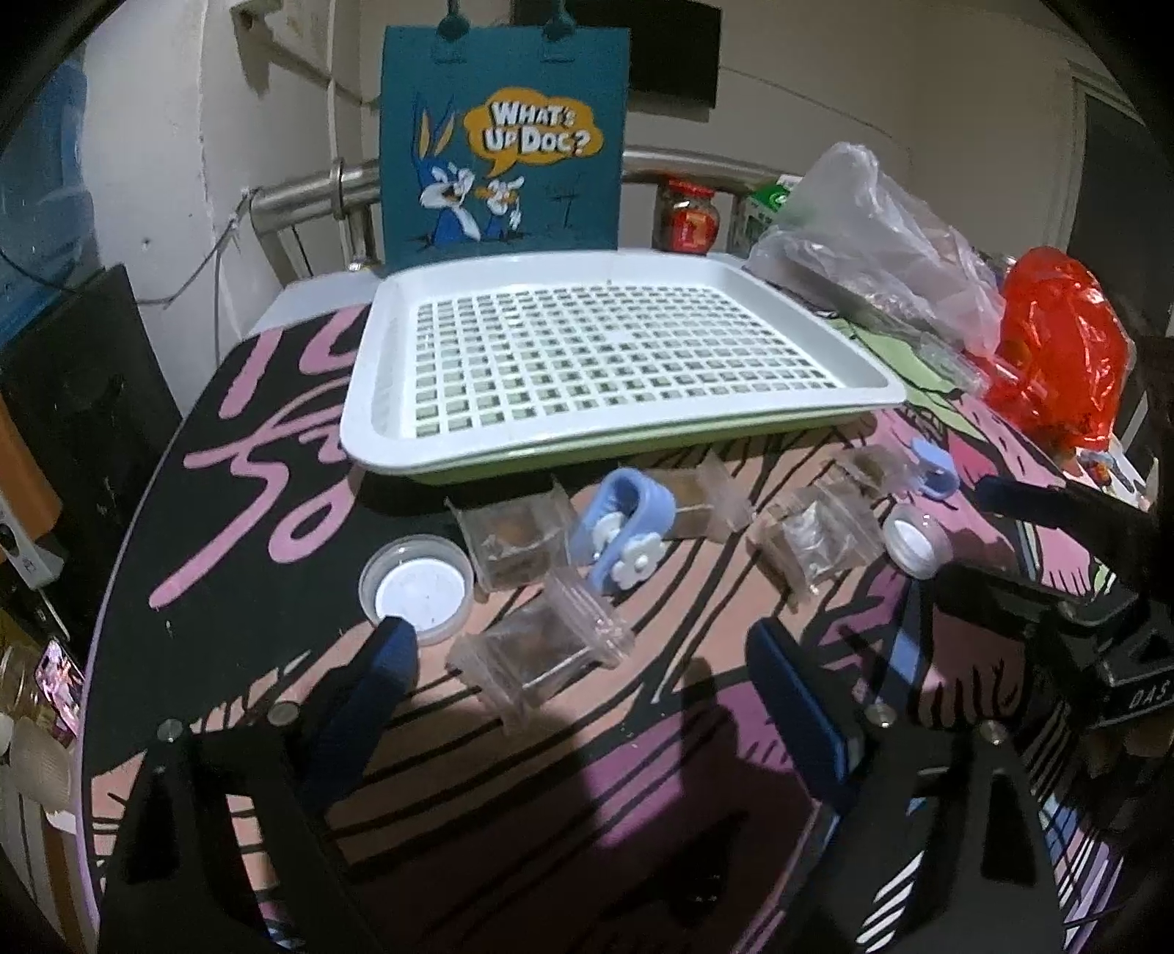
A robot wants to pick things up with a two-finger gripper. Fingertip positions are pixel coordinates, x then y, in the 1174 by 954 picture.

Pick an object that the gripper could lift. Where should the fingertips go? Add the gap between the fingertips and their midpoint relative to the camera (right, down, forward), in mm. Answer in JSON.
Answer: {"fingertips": [[809, 481], [880, 602]], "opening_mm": 70, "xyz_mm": [114, 18, 173]}

